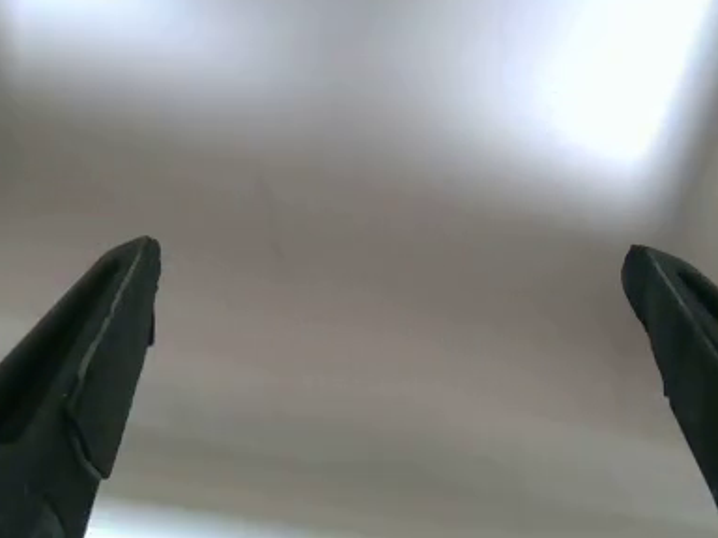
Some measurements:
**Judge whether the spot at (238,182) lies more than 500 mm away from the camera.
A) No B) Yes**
A)

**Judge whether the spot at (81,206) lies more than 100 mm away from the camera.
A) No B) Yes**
B)

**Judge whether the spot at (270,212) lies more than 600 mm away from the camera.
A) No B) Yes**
A)

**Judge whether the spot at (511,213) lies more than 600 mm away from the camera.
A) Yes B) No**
B)

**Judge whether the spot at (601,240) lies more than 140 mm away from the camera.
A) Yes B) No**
A)

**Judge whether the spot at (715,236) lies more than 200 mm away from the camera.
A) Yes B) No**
A)

